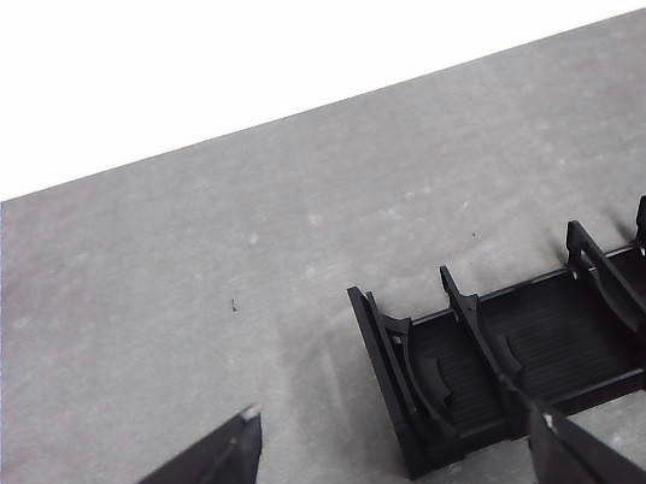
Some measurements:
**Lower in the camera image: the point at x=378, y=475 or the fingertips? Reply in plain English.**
The point at x=378, y=475 is lower in the camera image.

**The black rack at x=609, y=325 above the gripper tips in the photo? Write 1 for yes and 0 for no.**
1.

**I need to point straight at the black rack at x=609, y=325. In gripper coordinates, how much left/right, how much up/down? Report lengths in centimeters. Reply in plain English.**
To line the gripper up with the black rack at x=609, y=325 in its own frame, it should move 16.7 cm to the right and 10.6 cm down.

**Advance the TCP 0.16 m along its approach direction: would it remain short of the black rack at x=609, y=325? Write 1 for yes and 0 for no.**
1

